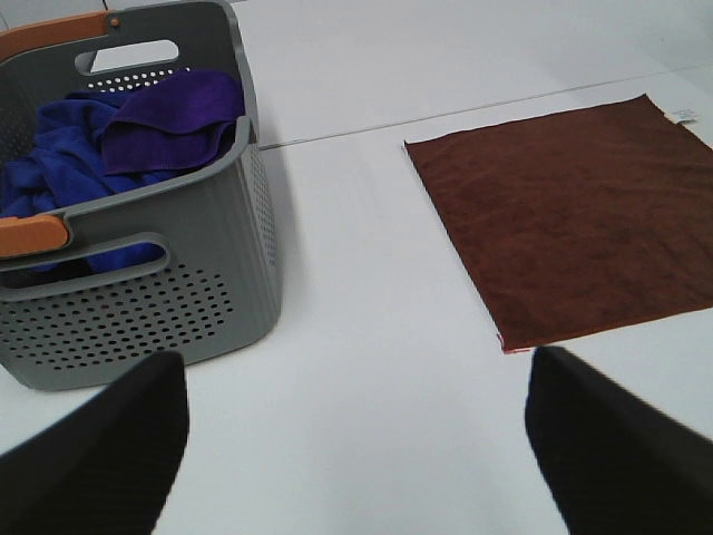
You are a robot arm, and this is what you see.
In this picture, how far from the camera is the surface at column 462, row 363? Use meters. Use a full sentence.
The distance between the lens and the surface at column 462, row 363 is 0.454 meters.

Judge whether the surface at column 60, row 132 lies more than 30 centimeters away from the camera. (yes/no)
yes

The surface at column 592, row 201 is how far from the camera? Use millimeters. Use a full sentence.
The z-distance from the camera to the surface at column 592, row 201 is 581 millimeters.

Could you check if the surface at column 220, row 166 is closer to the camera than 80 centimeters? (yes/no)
yes

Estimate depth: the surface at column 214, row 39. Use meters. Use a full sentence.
The surface at column 214, row 39 appears at a camera distance of 0.587 meters.

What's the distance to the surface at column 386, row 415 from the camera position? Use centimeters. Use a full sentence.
The surface at column 386, row 415 appears at a camera distance of 42.7 centimeters.

